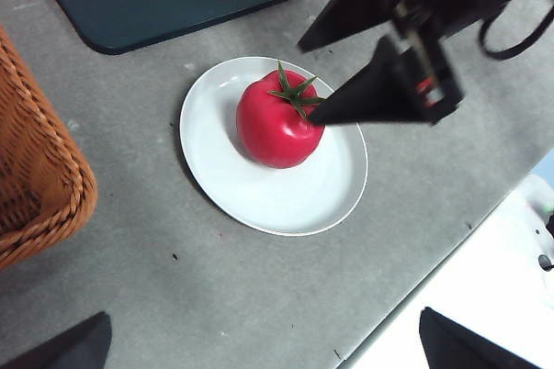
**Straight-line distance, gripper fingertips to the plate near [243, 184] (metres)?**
Roughly 0.264 meters.

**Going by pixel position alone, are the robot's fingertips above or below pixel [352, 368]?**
Above.

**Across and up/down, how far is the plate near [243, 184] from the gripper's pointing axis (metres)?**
0.023 meters to the left, 0.030 meters down.

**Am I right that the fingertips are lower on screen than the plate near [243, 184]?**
Yes.

